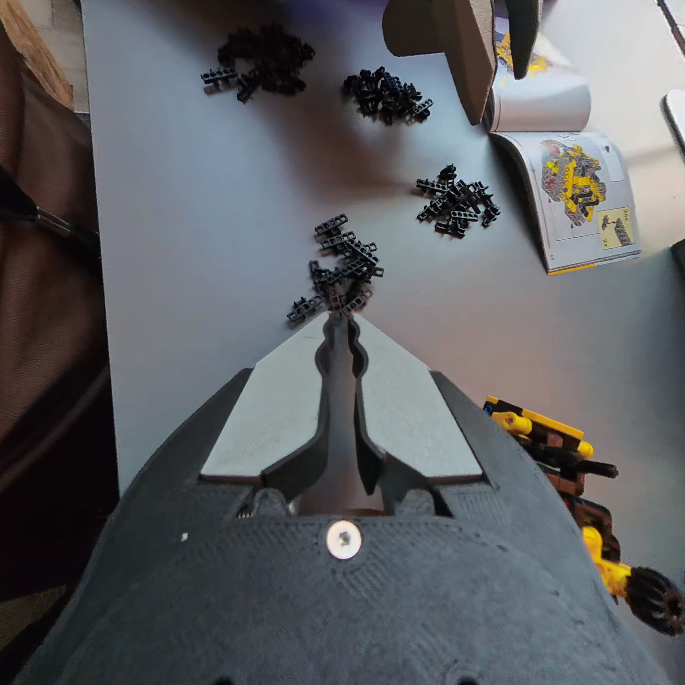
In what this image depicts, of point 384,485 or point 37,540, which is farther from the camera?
point 37,540

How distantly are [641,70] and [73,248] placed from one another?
538 millimetres

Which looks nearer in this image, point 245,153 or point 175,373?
point 175,373

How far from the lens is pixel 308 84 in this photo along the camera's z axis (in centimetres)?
18.9

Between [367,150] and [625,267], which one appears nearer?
[367,150]

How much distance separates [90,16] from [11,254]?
0.143 meters

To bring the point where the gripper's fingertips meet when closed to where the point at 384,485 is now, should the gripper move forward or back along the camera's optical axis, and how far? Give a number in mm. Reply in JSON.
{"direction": "back", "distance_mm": 81}

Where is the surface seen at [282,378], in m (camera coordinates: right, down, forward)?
(-0.019, 0.011, 0.092)

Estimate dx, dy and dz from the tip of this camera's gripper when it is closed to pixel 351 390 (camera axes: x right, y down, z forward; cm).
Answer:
(0.5, 3.9, -0.4)

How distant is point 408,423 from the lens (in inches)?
3.02

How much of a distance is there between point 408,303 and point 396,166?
9.6 cm

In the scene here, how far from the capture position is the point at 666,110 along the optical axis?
29.3 centimetres

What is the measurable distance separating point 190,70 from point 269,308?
0.153 metres

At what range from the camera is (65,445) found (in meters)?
0.173

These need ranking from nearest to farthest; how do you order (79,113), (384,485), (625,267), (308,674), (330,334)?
(308,674) < (384,485) < (330,334) < (625,267) < (79,113)

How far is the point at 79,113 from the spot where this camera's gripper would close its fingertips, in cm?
126.4

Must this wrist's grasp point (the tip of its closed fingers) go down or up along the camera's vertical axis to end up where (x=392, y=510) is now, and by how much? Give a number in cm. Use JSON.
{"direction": "down", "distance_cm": 9.2}

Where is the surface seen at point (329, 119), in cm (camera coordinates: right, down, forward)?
(-0.8, -14.5, 18.6)

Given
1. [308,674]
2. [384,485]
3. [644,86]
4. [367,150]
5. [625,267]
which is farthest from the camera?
[644,86]

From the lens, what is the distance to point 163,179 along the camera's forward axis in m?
0.150

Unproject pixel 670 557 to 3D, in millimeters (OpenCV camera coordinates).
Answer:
(195, 128, 171)

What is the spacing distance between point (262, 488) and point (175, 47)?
0.246 meters

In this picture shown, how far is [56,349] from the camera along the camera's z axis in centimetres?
15.4

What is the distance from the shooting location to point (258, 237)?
0.156m

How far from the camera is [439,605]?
4.3 centimetres

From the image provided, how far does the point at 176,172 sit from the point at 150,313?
79 mm

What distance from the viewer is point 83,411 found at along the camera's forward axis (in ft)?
0.571
